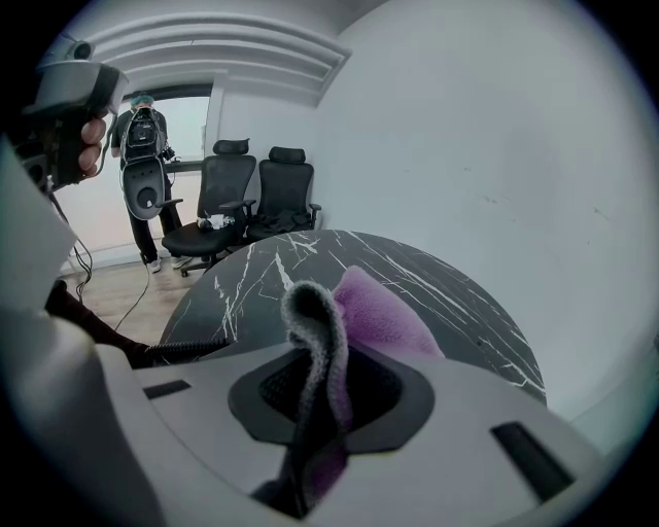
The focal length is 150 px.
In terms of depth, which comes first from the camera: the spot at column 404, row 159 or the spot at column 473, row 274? The spot at column 473, row 274.
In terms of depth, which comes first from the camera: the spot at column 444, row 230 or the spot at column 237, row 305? The spot at column 237, row 305.
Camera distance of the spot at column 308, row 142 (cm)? Roughly 133.3 cm.
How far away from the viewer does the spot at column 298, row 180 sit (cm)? Roughly 135.8 cm.
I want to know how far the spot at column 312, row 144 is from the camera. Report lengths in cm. Roughly 135.6 cm.
